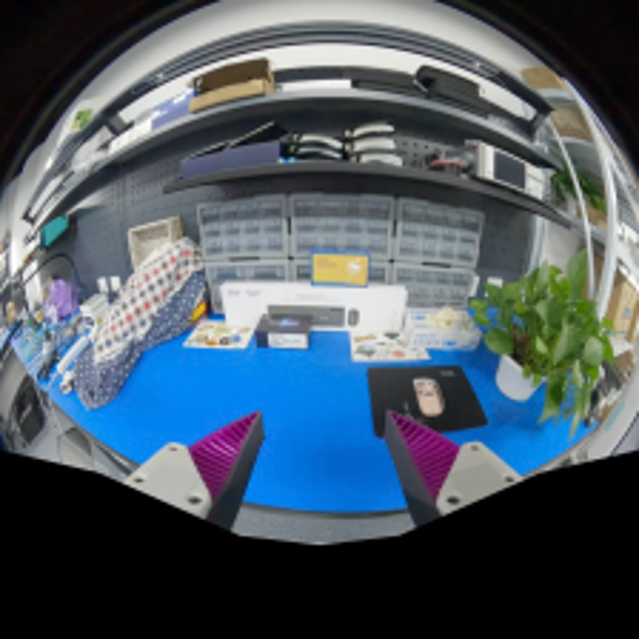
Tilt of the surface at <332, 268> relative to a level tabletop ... 89 deg
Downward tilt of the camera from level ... 30 deg
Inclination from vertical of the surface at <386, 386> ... 89 deg
